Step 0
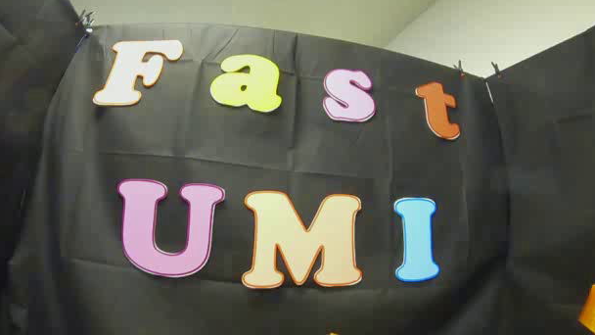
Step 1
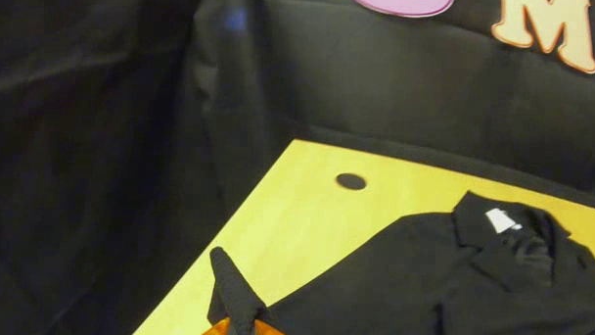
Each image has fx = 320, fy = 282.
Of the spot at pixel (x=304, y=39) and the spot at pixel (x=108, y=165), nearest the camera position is the spot at pixel (x=108, y=165).
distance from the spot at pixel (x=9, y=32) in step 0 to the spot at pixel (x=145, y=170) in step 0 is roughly 63.2 cm
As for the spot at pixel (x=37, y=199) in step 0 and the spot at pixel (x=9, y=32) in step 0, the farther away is the spot at pixel (x=37, y=199) in step 0.
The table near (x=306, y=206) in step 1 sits 40.5 cm from the camera.
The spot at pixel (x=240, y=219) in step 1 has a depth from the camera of 36.5 cm.
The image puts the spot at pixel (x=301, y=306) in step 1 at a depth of 25.3 cm.
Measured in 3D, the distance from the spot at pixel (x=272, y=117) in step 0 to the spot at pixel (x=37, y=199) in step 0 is 78.6 cm.
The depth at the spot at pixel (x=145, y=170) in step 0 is 79.6 cm.
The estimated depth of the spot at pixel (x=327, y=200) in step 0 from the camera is 84.2 cm.
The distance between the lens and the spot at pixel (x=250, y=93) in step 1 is 79.3 cm.
